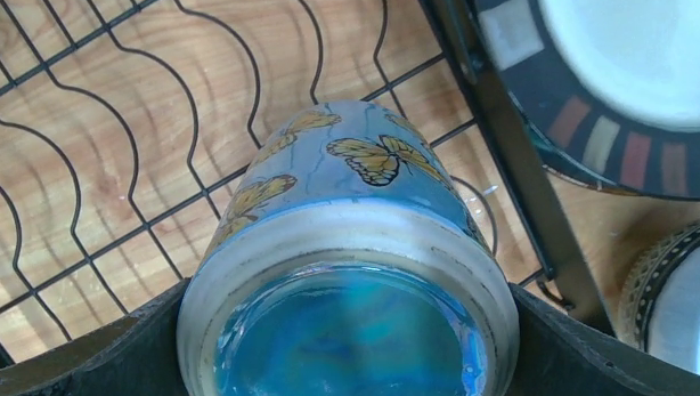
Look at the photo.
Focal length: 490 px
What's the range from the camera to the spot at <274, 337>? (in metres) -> approximately 0.106 m
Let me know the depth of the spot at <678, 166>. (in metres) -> approximately 0.225 m
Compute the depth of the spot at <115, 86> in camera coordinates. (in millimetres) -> approximately 266 mm
